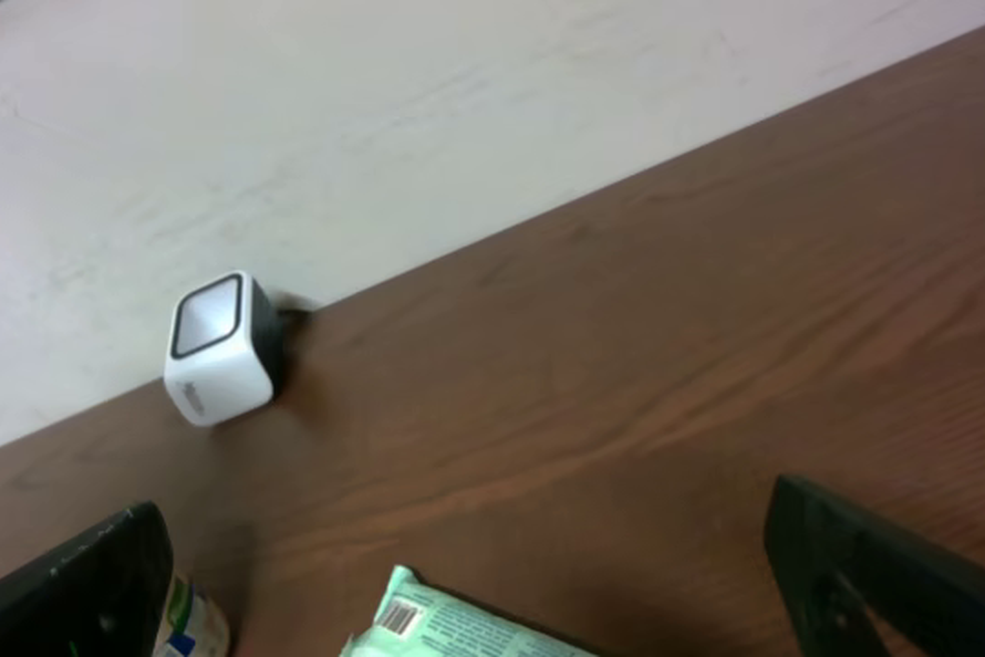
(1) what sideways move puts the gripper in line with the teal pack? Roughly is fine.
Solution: 1 centimeter to the left
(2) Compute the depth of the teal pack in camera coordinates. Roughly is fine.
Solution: 25 centimeters
